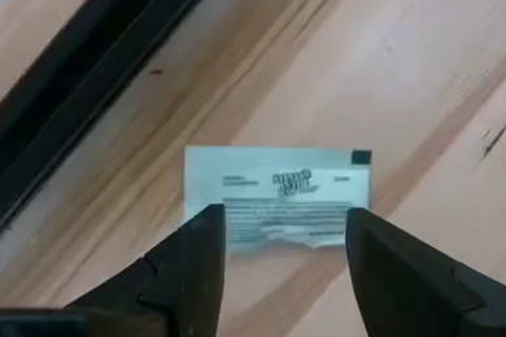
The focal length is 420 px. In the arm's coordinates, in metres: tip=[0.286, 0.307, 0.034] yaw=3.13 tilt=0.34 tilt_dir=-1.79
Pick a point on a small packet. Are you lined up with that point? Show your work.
Small packet: at (289, 189)
Going straight down, the gripper lands at: (275, 209)
Error right in the image: about 0.005 m
Error up in the image: about 0.007 m
Image right, in the arm's axes = (cos(yaw), sin(yaw)) = (cos(3.13), sin(3.13)) = (-1.000, 0.012)
Image up, in the arm's axes = (-sin(yaw), cos(yaw)) = (-0.012, -1.000)
Move = error right * image right + error up * image up = 0.005 * (-1.000, 0.012) + 0.007 * (-0.012, -1.000) = (-0.005, -0.007) m
New position = tip + move = (0.286, 0.307) + (-0.005, -0.007) = (0.281, 0.300) m
Length of the move = sqrt((-0.005)^2 + (-0.007)^2) = 0.009 m
Lined up (within 0.02 m)? 0.009 < 0.02, so yes
